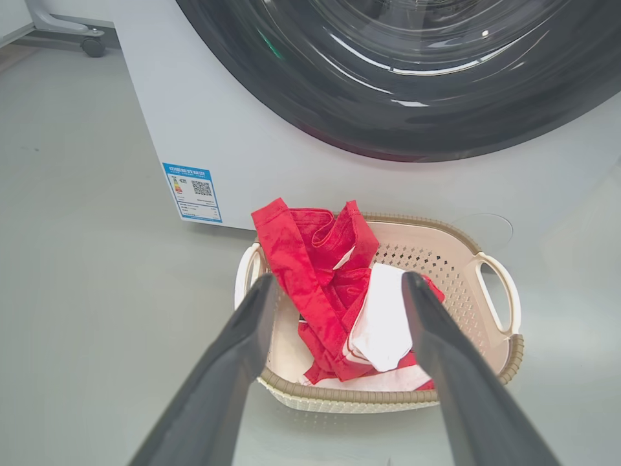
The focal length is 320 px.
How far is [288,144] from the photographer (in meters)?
0.382

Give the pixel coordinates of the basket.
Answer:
(373, 394)

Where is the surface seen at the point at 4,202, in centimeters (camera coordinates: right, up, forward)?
(-45.7, 4.5, 48.8)

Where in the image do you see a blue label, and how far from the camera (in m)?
(193, 191), 0.458 m

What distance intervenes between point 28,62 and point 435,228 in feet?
3.233

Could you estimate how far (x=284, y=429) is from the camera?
14.62 inches

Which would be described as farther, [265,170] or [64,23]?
[64,23]

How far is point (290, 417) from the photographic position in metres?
0.381

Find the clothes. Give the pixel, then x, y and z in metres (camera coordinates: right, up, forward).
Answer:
(309, 258), at (0.000, -0.031, 0.383)

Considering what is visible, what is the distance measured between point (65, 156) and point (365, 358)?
610 millimetres

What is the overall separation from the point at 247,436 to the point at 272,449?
3.3cm

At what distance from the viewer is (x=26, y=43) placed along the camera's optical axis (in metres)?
0.862

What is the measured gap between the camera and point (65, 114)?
65.1 centimetres

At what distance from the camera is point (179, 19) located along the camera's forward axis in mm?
298

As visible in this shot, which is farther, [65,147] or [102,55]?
[102,55]

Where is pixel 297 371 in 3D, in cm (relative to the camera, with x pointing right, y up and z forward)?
(-1.4, -16.8, 37.4)

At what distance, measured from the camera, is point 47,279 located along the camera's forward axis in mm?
428

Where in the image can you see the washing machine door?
(438, 122)

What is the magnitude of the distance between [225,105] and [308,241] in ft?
0.577

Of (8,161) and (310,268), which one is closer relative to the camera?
(310,268)

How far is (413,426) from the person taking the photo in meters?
0.401

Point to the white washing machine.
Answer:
[283, 156]
